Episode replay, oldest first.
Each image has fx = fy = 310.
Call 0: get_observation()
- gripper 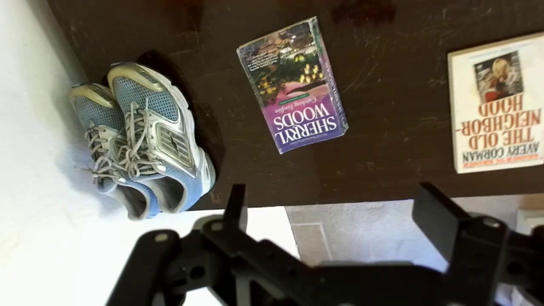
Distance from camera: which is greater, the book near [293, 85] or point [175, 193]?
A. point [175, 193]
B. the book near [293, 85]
A
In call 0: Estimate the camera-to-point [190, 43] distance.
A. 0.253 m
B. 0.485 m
B
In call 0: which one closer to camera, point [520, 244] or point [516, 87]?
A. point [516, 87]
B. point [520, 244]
B
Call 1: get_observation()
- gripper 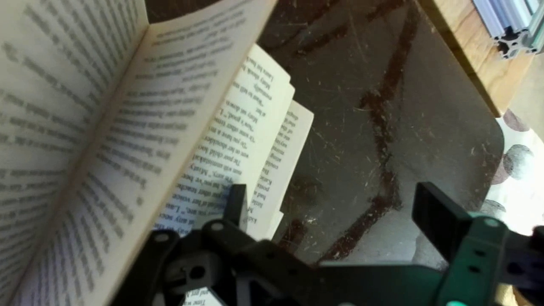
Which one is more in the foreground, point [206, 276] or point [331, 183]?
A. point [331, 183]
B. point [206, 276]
B
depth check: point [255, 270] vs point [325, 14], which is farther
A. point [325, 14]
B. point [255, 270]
A
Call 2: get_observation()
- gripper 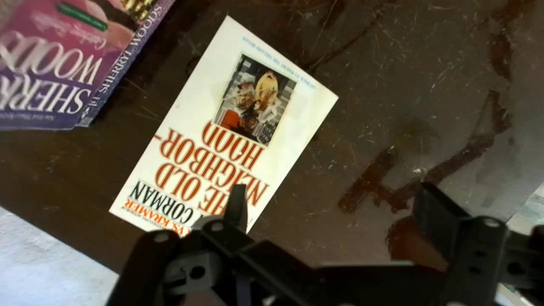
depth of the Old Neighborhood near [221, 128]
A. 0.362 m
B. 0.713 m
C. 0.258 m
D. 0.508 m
C
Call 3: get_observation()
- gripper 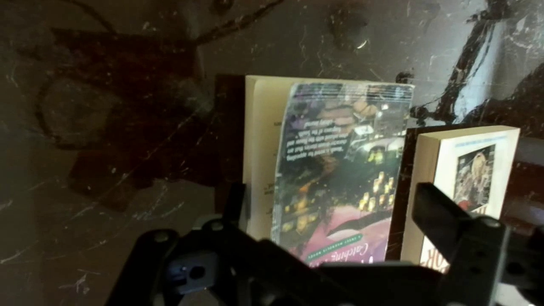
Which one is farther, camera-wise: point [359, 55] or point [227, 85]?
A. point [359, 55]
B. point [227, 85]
A
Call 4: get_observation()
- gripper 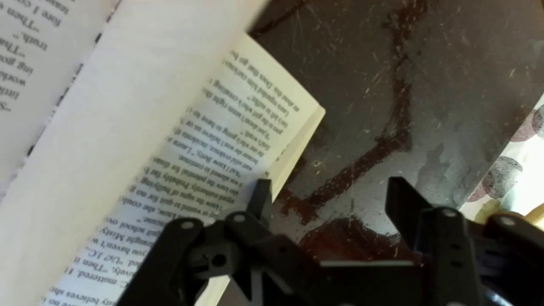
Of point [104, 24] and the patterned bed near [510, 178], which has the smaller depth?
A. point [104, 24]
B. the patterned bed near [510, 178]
A
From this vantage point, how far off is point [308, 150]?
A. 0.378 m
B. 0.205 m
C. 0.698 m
B
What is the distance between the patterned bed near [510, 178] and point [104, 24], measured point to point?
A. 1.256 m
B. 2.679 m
A
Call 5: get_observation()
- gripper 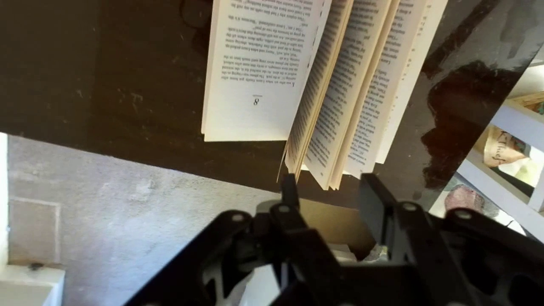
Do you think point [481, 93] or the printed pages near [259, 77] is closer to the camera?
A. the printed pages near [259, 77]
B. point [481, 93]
A
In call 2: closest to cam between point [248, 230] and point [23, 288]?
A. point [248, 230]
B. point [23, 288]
A
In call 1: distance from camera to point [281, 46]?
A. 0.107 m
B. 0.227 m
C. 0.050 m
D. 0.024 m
B
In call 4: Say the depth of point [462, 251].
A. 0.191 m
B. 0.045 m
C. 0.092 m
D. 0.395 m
C
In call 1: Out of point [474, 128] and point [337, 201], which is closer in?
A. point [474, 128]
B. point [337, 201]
B
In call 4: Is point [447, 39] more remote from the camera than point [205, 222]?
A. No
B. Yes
B
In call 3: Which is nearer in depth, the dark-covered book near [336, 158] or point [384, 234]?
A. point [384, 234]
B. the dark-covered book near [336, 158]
B
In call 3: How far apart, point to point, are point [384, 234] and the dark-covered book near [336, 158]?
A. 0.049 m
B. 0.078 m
B
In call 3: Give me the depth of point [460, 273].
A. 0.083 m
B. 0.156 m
A
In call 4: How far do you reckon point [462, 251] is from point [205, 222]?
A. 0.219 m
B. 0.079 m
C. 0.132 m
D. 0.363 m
C
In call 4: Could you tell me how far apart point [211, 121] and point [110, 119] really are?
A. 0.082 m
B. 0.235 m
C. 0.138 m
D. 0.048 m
D
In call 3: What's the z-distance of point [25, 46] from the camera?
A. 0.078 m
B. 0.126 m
B
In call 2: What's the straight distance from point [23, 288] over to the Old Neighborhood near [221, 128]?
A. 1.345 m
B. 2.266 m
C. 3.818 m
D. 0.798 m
A
